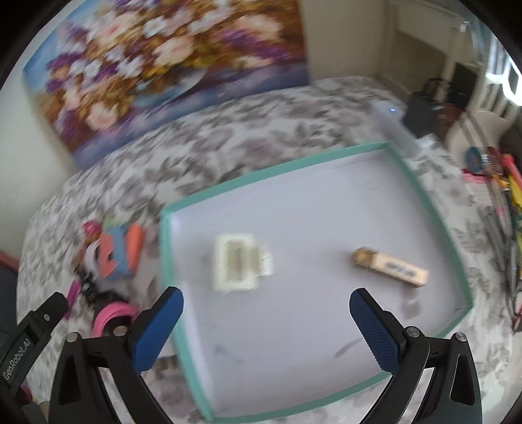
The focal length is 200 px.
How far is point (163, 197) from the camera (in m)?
0.25
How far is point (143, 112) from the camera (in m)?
0.30
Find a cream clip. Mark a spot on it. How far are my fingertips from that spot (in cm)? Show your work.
Where the fingertips would meet: at (266, 284), depth ≈ 12.9 cm
Cream clip: at (240, 263), depth ≈ 17.5 cm
Forward = object depth − fingertip depth = 17.5 − 12.9 = 4.6 cm
Right of the fingertips ≈ -2.2 cm
Down from the fingertips ≈ -0.7 cm
Total distance = √(forward² + right² + down²) = √(4.6² + (-2.2)² + (-0.7)²) = 5.1 cm
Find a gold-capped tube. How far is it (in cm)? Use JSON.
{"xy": [390, 267], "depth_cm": 15.6}
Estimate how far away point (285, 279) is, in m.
0.19
